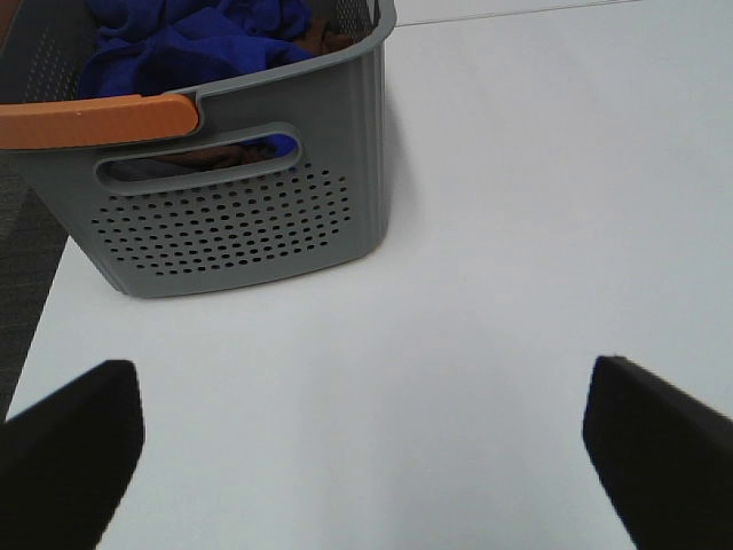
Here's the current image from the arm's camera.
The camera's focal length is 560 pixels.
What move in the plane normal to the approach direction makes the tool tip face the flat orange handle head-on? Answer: left: 5.4 inches, up: 1.2 inches
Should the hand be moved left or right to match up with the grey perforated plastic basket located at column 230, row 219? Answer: left
